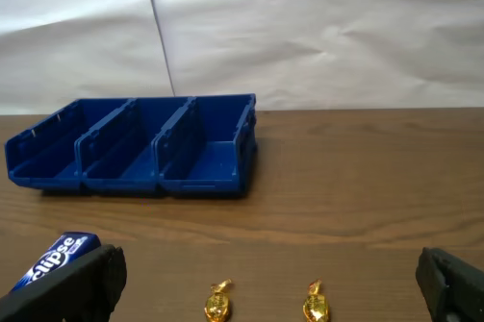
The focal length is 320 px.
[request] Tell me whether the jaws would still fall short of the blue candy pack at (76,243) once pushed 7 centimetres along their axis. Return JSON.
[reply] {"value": true}
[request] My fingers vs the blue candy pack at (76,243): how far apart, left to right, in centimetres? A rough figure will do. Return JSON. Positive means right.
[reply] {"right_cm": -20}
